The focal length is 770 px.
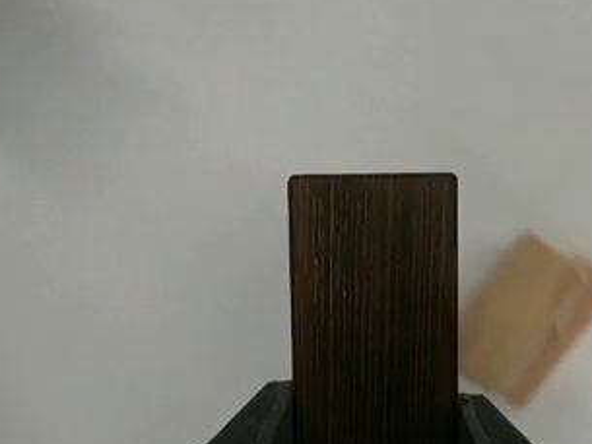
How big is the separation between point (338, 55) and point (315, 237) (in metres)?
0.32

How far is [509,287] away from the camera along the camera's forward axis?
330mm

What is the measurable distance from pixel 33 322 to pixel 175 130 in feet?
0.46

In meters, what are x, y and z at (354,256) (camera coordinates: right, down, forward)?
(0.010, 0.006, 0.134)

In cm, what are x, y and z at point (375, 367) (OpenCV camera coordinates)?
(1.4, 2.6, 13.4)

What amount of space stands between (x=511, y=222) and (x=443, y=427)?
26.6cm

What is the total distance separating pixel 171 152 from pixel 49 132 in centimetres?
8.8

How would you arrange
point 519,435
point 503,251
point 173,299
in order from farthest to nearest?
1. point 173,299
2. point 503,251
3. point 519,435

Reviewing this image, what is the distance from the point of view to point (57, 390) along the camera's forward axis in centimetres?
44.9

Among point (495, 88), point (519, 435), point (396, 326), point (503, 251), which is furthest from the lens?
point (495, 88)

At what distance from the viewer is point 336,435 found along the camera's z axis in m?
0.14

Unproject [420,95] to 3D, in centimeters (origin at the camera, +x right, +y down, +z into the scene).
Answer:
(6.8, -6.8, 41.8)

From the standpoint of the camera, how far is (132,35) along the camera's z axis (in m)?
0.50

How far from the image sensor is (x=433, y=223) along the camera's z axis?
0.13 m

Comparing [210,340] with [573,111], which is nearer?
[573,111]

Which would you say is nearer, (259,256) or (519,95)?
(519,95)

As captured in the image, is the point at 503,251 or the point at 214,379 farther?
the point at 214,379

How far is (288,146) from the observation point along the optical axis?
1.439 feet

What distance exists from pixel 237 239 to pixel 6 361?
15.9 cm

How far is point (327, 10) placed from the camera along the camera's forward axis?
0.45m

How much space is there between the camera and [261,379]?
407mm

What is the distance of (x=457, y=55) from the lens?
41.7cm

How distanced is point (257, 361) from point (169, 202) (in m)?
0.11
